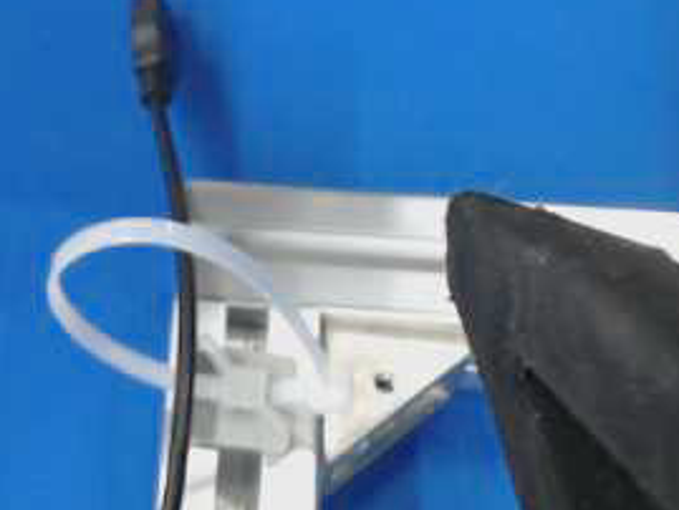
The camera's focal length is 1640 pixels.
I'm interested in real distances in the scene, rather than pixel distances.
Straight-line distance, point (x=26, y=473) to point (x=483, y=6): 16.4 cm.
From the look of it, point (x=604, y=276) is 11.9 cm from the camera.
Point (x=26, y=473) appears at a camera distance of 32.6 cm.
The estimated distance from point (x=56, y=397) to point (x=137, y=311) is 2.6 cm.
The distance from the camera to point (x=142, y=160) is 37.0 cm.
Measured from the camera, point (x=483, y=6) sits behind point (x=56, y=397) by 7.0 cm.
The vector from point (x=258, y=21) to point (x=604, y=276) has a length of 28.6 cm.
From the look of it, point (x=258, y=21) is 39.7 cm from the camera.
